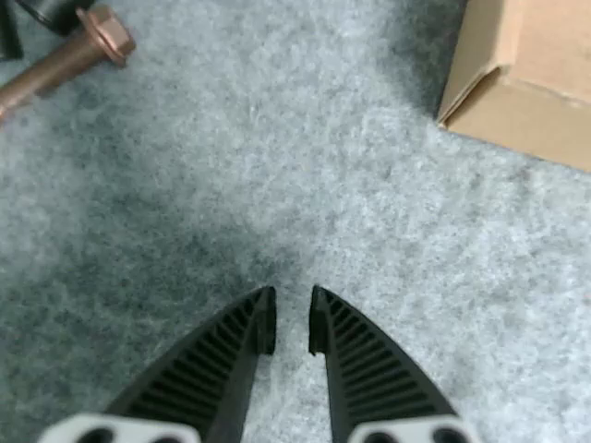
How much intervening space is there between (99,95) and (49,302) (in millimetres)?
68

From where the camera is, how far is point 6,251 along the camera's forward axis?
130 mm

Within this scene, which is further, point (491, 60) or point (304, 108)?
point (304, 108)

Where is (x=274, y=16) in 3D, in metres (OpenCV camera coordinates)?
(-0.011, -0.071, 0.143)

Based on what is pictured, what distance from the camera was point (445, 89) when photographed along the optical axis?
141 mm

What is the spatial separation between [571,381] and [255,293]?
104 mm

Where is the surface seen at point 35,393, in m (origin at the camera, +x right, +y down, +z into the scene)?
(-0.082, 0.052, 0.126)

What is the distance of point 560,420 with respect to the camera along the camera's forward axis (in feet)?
0.427

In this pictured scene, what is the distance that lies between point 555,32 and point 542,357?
11.0 cm

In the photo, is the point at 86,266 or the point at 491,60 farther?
the point at 86,266

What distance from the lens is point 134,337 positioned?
12.9 cm

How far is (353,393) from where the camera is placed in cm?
8.6

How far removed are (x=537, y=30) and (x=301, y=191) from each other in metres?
0.100

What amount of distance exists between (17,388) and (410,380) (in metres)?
0.117

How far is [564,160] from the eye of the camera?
0.449 feet

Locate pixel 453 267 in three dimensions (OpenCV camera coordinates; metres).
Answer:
(0.048, 0.015, 0.135)

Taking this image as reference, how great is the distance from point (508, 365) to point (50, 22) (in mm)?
182

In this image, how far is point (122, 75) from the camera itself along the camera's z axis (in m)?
0.139

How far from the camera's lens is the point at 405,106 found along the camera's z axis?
14.2 centimetres

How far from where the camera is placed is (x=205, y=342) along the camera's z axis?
0.314ft
